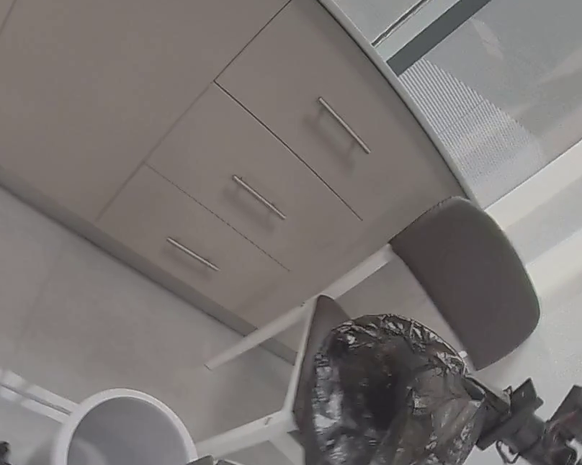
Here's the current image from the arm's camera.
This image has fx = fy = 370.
Input: How much distance separates the camera from the spot at (489,147)?
[A] 78.4cm
[B] 218.3cm
[C] 364.3cm
[D] 130.8cm
Output: [D]
Input: How much distance separates the camera from the spot at (378,97)?
[A] 68.8cm
[B] 41.8cm
Output: [A]
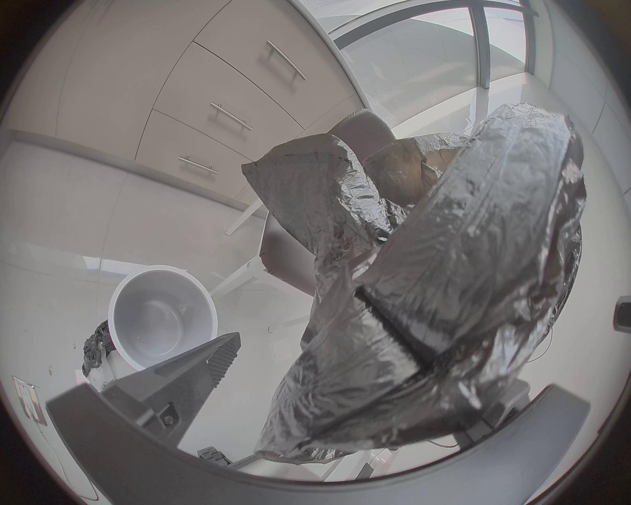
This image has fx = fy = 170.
Input: How much distance separates the camera from the spot at (218,295)?
[A] 24.6cm
[B] 45.5cm
Output: [B]
Input: How much distance separates the camera from the spot at (197,271)?
[A] 92.7cm
[B] 35.9cm
[C] 57.7cm
[D] 148.8cm
Output: [C]
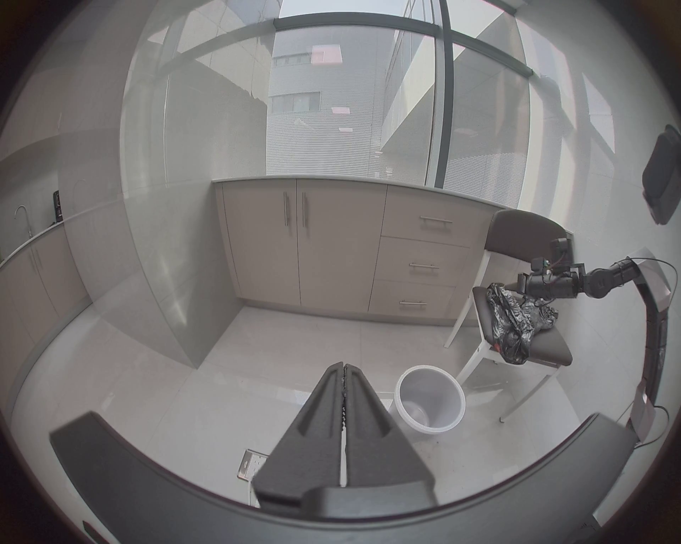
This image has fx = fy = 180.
Input: How much distance separates the camera from the spot at (469,271)?
[A] 134.2cm
[B] 82.4cm
[C] 31.0cm
[D] 50.5cm
Output: [B]
Input: How much distance separates the camera from the spot at (422,326)?
[A] 470.4cm
[B] 107.9cm
[C] 288.0cm
[D] 176.3cm
Output: [B]
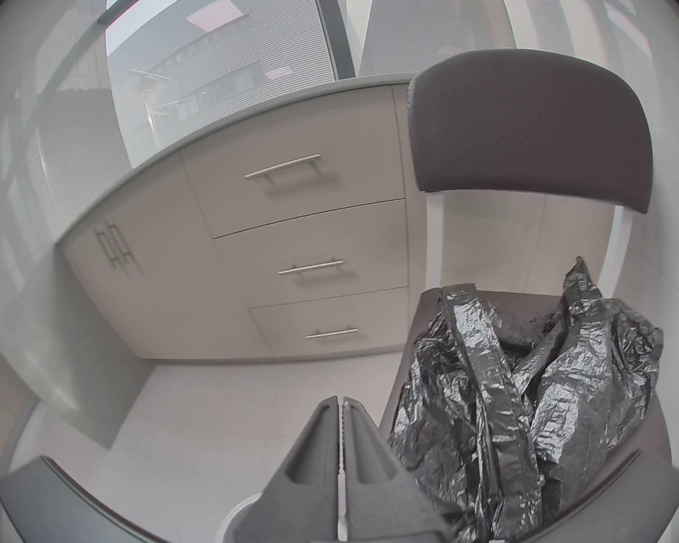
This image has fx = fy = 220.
Input: How much distance separates the camera from the spot at (197,175)?
[A] 20.1cm
[B] 78.3cm
[C] 39.7cm
Output: [C]
Input: How much distance separates the camera from the spot at (255,376)?
[A] 75.9cm
[B] 148.6cm
Output: [A]
